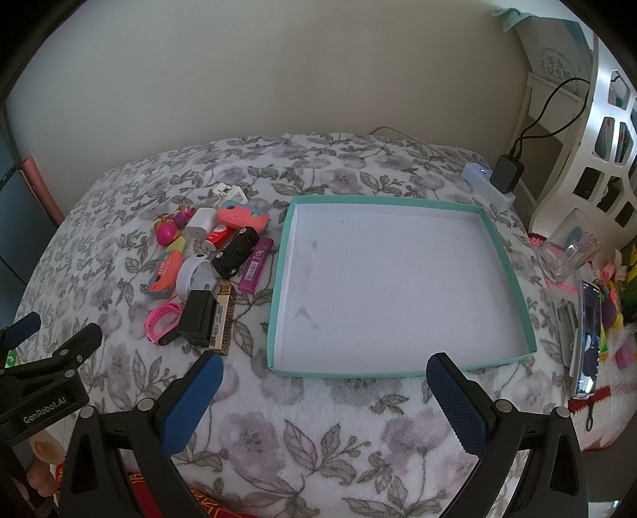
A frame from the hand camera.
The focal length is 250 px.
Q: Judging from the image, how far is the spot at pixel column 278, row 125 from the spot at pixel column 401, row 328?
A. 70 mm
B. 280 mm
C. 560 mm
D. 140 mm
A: C.
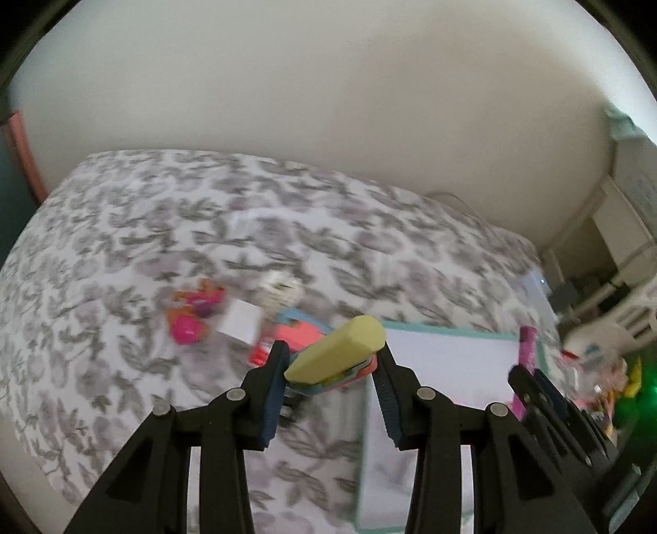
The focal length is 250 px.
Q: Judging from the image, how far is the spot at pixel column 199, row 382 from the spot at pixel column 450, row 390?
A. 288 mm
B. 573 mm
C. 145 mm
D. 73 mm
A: A.
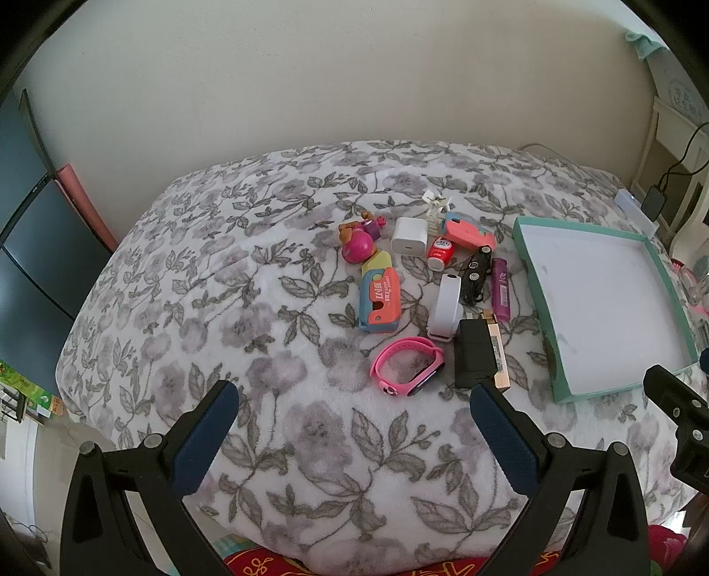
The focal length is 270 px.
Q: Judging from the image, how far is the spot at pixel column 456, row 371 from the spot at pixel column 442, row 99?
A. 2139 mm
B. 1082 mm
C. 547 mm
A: C.
